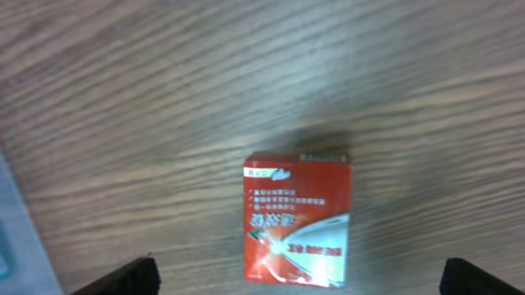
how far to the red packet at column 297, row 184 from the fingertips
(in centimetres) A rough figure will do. That's about 9 centimetres.
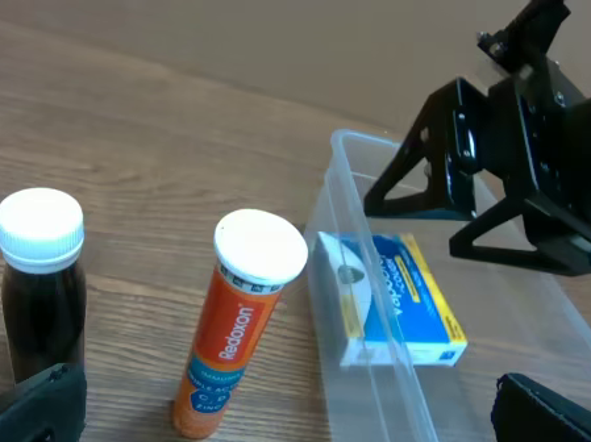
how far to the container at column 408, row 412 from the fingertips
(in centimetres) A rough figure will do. That's about 10 centimetres.
